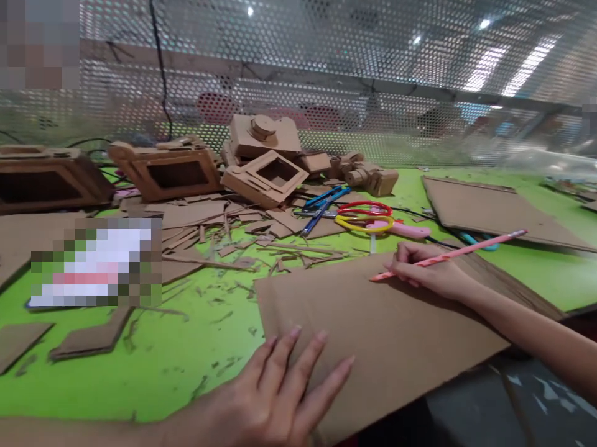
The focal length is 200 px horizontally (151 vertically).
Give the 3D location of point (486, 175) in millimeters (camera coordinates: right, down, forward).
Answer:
(703, -239, 667)

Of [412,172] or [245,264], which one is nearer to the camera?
[245,264]

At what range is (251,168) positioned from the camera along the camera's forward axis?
379 millimetres

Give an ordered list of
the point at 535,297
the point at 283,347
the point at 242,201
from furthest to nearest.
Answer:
the point at 242,201 > the point at 535,297 > the point at 283,347

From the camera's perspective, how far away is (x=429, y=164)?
741 mm

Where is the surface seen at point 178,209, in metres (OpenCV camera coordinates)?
(-0.210, -0.033, 0.383)

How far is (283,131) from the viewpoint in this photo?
460 mm

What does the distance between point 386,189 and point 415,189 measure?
134 millimetres

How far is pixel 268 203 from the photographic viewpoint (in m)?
0.379

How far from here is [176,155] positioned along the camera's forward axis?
357 mm

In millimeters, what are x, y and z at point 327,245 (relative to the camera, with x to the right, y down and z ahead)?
(51, 48, 329)

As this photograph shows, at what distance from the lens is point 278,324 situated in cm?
20.4

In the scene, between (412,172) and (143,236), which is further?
(412,172)

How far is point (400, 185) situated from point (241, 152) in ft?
1.431

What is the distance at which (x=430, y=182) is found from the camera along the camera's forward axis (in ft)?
1.886

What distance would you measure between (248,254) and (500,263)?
46.4cm

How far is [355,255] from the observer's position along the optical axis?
0.304 m

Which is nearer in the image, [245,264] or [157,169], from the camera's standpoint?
[245,264]

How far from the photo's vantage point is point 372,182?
46.9 cm

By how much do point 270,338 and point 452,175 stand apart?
0.832 meters

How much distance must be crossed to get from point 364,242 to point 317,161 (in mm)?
293

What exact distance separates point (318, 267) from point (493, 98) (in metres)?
0.801

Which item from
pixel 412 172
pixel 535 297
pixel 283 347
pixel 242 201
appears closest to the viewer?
pixel 283 347
